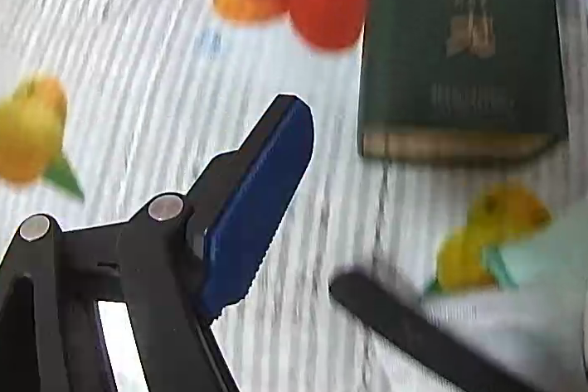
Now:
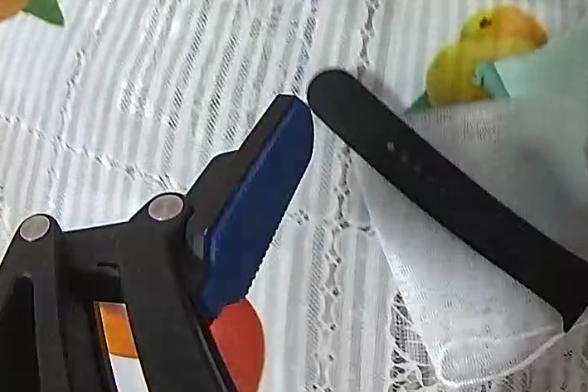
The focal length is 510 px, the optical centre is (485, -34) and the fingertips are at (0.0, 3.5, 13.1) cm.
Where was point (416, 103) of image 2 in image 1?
[428, 288]
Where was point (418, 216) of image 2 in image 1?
[432, 382]
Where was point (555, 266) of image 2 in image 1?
out of view
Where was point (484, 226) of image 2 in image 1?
[490, 391]
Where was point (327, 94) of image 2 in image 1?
[346, 287]
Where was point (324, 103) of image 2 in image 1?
[344, 293]
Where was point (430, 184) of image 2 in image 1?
[440, 352]
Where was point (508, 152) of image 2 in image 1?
[511, 331]
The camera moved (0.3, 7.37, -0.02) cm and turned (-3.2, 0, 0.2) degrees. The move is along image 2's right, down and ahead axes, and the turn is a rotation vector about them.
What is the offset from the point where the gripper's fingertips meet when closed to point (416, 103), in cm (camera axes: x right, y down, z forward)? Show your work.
Same point in image 1: (428, 288)
Lens distortion: too large to triangulate
Estimated depth ≈ 19.8 cm
Right of the camera ≈ -2.8 cm
Down from the camera ≈ 5.5 cm
Offset = (right, down, depth) - fingertips = (-2.8, 5.5, 19.8) - (0.0, 3.5, 13.1) = (-2.8, 2.0, 6.7) cm
Between the fingers? no
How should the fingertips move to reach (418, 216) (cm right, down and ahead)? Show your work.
Same point in image 1: (432, 382)
Lens distortion: too large to triangulate
Estimated depth ≈ 17.3 cm
Right of the camera ≈ -2.5 cm
Down from the camera ≈ 9.3 cm
Offset = (right, down, depth) - fingertips = (-2.5, 9.3, 17.3) - (0.0, 3.5, 13.1) = (-2.5, 5.8, 4.2) cm
Between the fingers? no
